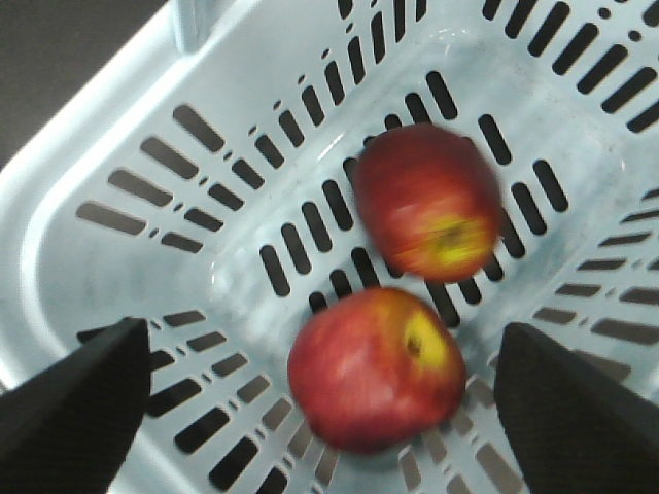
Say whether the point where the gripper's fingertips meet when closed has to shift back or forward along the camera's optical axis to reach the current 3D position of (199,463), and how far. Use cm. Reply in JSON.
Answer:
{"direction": "forward", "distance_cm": 6.0}

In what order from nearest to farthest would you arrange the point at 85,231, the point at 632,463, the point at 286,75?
1. the point at 632,463
2. the point at 85,231
3. the point at 286,75

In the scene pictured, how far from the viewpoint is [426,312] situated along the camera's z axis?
0.821 feet

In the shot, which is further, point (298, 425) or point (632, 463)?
point (298, 425)

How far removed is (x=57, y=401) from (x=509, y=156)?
10.60 inches

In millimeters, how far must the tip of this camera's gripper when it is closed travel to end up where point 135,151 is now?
107

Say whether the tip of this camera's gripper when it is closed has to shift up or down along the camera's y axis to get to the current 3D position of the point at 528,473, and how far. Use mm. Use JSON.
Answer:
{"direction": "down", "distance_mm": 21}

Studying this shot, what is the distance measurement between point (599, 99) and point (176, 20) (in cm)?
21.8

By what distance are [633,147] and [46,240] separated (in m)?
0.277

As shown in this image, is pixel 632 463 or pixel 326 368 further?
pixel 326 368

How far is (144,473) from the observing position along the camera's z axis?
0.542 ft

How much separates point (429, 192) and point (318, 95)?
0.247 ft

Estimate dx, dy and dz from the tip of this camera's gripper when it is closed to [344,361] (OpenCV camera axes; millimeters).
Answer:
(6, 28, 100)

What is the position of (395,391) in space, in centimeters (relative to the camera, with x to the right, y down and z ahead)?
(2.8, 6.9, 21.7)

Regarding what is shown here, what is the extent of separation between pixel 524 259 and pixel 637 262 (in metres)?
0.070

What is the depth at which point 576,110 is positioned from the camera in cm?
28.8

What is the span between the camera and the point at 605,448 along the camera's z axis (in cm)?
8.0

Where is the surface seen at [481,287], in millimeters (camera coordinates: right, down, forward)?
(86, 34, 289)

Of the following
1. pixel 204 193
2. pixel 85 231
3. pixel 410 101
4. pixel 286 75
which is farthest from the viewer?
pixel 410 101

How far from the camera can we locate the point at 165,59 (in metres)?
0.170

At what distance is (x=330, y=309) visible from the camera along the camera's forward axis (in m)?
0.247

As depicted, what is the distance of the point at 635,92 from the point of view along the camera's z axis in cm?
25.6

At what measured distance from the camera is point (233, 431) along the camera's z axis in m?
0.211

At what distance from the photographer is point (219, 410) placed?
232 mm

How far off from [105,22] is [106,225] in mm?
192

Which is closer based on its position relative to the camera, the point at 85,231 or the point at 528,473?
the point at 528,473

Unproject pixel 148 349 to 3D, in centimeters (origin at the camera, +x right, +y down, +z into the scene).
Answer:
(-4.1, 2.7, 11.5)
